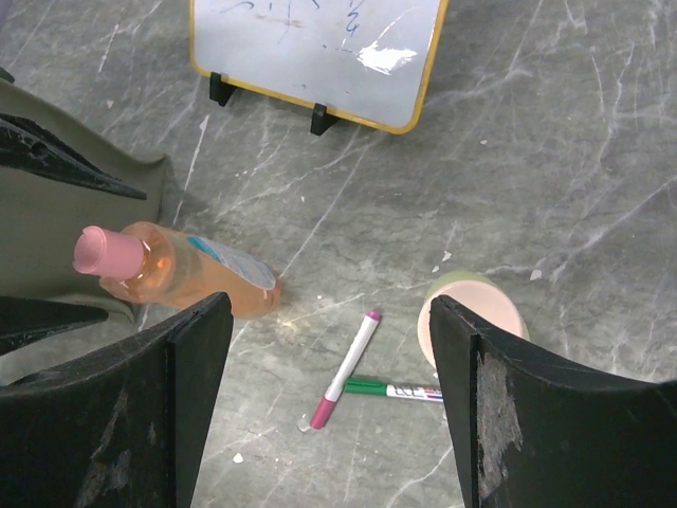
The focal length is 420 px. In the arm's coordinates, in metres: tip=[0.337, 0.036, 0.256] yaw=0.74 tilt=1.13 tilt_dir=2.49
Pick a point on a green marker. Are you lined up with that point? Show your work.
Green marker: at (355, 385)
Where the gripper would land if lowered vertically: (436, 326)
Gap right in the image ≈ -0.073 m
Gap up in the image ≈ -0.054 m
Image right, in the arm's axes = (cos(yaw), sin(yaw)) = (cos(0.74), sin(0.74)) = (0.738, 0.674)
Image up, in the arm's axes = (-sin(yaw), cos(yaw)) = (-0.674, 0.738)
Move = gap right × image right + gap up × image up = -0.073 × (0.738, 0.674) + (-0.054) × (-0.674, 0.738) = (-0.017, -0.089) m
Goal = tip + move = (0.337, 0.036) + (-0.017, -0.089) = (0.320, -0.053) m
Length of the move = √((-0.017)² + (-0.089)²) = 0.091 m
Lined up (within 0.02 m)? 0.091 ≥ 0.02, so no
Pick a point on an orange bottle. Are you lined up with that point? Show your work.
Orange bottle: at (149, 264)
Where the gripper would land if lowered vertically: (436, 326)
Gap right in the image ≈ -0.164 m
Gap up in the image ≈ 0.035 m
Image right, in the arm's axes = (cos(yaw), sin(yaw)) = (cos(0.74), sin(0.74)) = (0.738, 0.674)
Image up, in the arm's axes = (-sin(yaw), cos(yaw)) = (-0.674, 0.738)
Move = gap right × image right + gap up × image up = -0.164 × (0.738, 0.674) + 0.035 × (-0.674, 0.738) = (-0.145, -0.085) m
Goal = tip + move = (0.337, 0.036) + (-0.145, -0.085) = (0.192, -0.049) m
Length of the move = √((-0.145)² + (-0.085)²) = 0.168 m
Lined up (within 0.02 m)? 0.168 ≥ 0.02, so no
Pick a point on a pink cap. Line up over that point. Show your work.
Pink cap: at (104, 253)
Where the gripper would land if lowered vertically: (436, 326)
Gap right in the image ≈ -0.170 m
Gap up in the image ≈ 0.036 m
Image right, in the arm's axes = (cos(yaw), sin(yaw)) = (cos(0.74), sin(0.74)) = (0.738, 0.674)
Image up, in the arm's axes = (-sin(yaw), cos(yaw)) = (-0.674, 0.738)
Move = gap right × image right + gap up × image up = -0.170 × (0.738, 0.674) + 0.036 × (-0.674, 0.738) = (-0.150, -0.088) m
Goal = tip + move = (0.337, 0.036) + (-0.150, -0.088) = (0.187, -0.052) m
Length of the move = √((-0.150)² + (-0.088)²) = 0.174 m
Lined up already (within 0.02 m)? 0.174 ≥ 0.02, so no
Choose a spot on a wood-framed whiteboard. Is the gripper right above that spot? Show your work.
Wood-framed whiteboard: at (353, 57)
Where the gripper would land if lowered vertically: (436, 326)
Gap right in the image ≈ -0.060 m
Gap up in the image ≈ 0.251 m
Image right, in the arm's axes = (cos(yaw), sin(yaw)) = (cos(0.74), sin(0.74)) = (0.738, 0.674)
Image up, in the arm's axes = (-sin(yaw), cos(yaw)) = (-0.674, 0.738)
Move = gap right × image right + gap up × image up = -0.060 × (0.738, 0.674) + 0.251 × (-0.674, 0.738) = (-0.213, 0.145) m
Goal = tip + move = (0.337, 0.036) + (-0.213, 0.145) = (0.124, 0.181) m
Length of the move = √((-0.213)² + 0.145²) = 0.258 m
Lined up (within 0.02 m)? 0.258 ≥ 0.02, so no
